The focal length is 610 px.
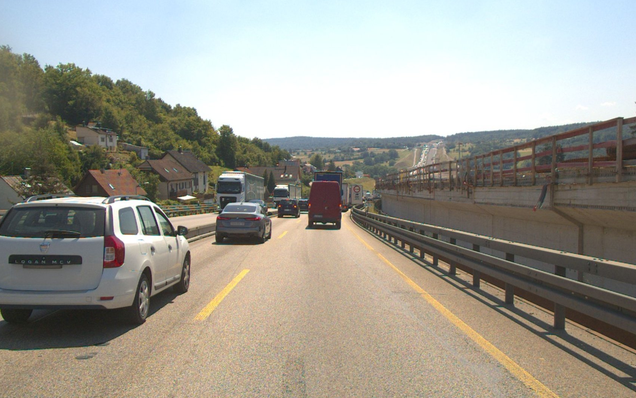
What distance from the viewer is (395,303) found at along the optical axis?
9.48 m

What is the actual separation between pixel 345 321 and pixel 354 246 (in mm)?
14003

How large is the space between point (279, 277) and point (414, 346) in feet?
19.8

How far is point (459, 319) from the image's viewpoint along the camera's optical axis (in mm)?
8200

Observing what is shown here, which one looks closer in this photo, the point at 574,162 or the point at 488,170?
the point at 574,162

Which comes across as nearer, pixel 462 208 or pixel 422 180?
pixel 462 208

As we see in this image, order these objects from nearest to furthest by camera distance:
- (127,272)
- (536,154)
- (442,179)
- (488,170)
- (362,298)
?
(127,272)
(362,298)
(536,154)
(488,170)
(442,179)

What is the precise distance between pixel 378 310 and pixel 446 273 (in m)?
5.21

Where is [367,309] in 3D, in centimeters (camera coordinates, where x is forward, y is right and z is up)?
(885, 72, -154)

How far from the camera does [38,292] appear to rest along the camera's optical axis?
6128 mm

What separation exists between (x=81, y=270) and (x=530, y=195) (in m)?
20.3

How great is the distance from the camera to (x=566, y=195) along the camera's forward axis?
2038cm

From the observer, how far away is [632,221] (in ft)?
57.7

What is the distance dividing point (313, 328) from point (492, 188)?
22.4 metres

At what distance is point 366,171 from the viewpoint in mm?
65340

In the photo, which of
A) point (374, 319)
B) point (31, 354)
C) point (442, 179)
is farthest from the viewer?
point (442, 179)

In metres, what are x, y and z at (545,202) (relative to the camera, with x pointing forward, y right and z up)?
(22.05, 8.26, -0.12)

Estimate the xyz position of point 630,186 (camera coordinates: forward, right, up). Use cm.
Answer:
(1648, 846, 31)

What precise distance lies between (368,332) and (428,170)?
3544 cm

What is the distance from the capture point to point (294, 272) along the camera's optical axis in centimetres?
1327

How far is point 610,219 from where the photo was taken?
18.8 meters

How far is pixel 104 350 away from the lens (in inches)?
244
